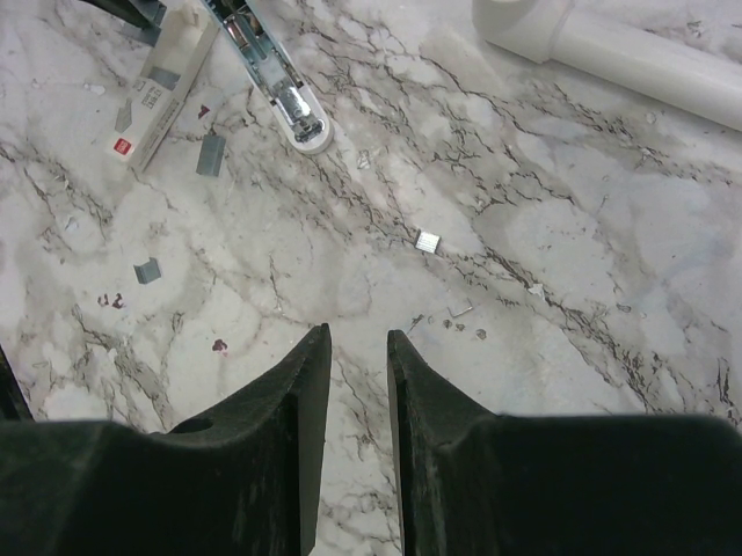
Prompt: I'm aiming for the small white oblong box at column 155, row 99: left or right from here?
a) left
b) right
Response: a

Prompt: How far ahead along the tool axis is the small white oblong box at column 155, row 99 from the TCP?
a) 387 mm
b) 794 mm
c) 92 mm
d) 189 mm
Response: d

